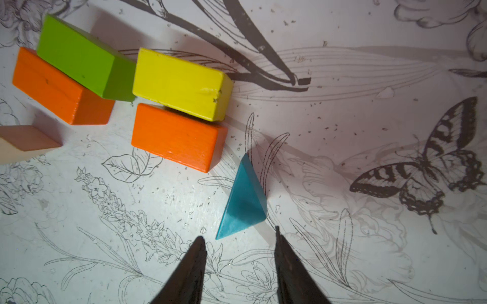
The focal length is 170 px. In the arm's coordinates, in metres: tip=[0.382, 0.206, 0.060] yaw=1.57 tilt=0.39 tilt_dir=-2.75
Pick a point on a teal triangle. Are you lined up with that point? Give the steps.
Teal triangle: at (246, 209)
Spot straight below the gripper: (244, 225)
Offset right in the picture ≈ 0.000 m
Offset up in the picture ≈ 0.010 m
Picture right, in the arm's axes = (cos(yaw), sin(yaw)) = (cos(1.57), sin(1.57)) = (0.001, 1.000)
Picture up, in the arm's axes = (-sin(yaw), cos(yaw)) = (-1.000, 0.001)
Move = offset right × picture right + offset up × picture up = 0.000 × (0.001, 1.000) + 0.010 × (-1.000, 0.001) = (-0.010, 0.000) m
Target = tip + move = (0.382, 0.206) + (-0.010, 0.000) = (0.372, 0.206) m
Length of the move = √((-0.010)² + 0.000²) = 0.010 m
Lined up (within 0.02 m)? 0.010 < 0.02, so yes
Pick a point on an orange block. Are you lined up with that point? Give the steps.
Orange block: at (68, 99)
Spot straight below the gripper: (244, 225)
Offset right in the picture ≈ -0.132 m
Offset up in the picture ≈ 0.079 m
Picture right, in the arm's axes = (cos(yaw), sin(yaw)) = (cos(1.57), sin(1.57)) = (0.001, 1.000)
Picture up, in the arm's axes = (-sin(yaw), cos(yaw)) = (-1.000, 0.001)
Move = offset right × picture right + offset up × picture up = -0.132 × (0.001, 1.000) + 0.079 × (-1.000, 0.001) = (-0.079, -0.132) m
Target = tip + move = (0.382, 0.206) + (-0.079, -0.132) = (0.303, 0.074) m
Length of the move = √((-0.079)² + (-0.132)²) = 0.154 m
Lined up (within 0.02 m)? 0.154 ≥ 0.02, so no
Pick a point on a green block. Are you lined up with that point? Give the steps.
Green block: at (85, 58)
Spot straight below the gripper: (244, 225)
Offset right in the picture ≈ -0.114 m
Offset up in the picture ≈ 0.105 m
Picture right, in the arm's axes = (cos(yaw), sin(yaw)) = (cos(1.57), sin(1.57)) = (0.001, 1.000)
Picture up, in the arm's axes = (-sin(yaw), cos(yaw)) = (-1.000, 0.001)
Move = offset right × picture right + offset up × picture up = -0.114 × (0.001, 1.000) + 0.105 × (-1.000, 0.001) = (-0.105, -0.114) m
Target = tip + move = (0.382, 0.206) + (-0.105, -0.114) = (0.277, 0.092) m
Length of the move = √((-0.105)² + (-0.114)²) = 0.155 m
Lined up (within 0.02 m)? 0.155 ≥ 0.02, so no
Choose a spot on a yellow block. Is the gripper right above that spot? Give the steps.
Yellow block: at (191, 88)
Spot straight below the gripper: (244, 225)
Offset right in the picture ≈ -0.037 m
Offset up in the picture ≈ 0.085 m
Picture right, in the arm's axes = (cos(yaw), sin(yaw)) = (cos(1.57), sin(1.57)) = (0.001, 1.000)
Picture up, in the arm's axes = (-sin(yaw), cos(yaw)) = (-1.000, 0.001)
Move = offset right × picture right + offset up × picture up = -0.037 × (0.001, 1.000) + 0.085 × (-1.000, 0.001) = (-0.085, -0.037) m
Target = tip + move = (0.382, 0.206) + (-0.085, -0.037) = (0.297, 0.169) m
Length of the move = √((-0.085)² + (-0.037)²) = 0.093 m
Lined up (within 0.02 m)? 0.093 ≥ 0.02, so no
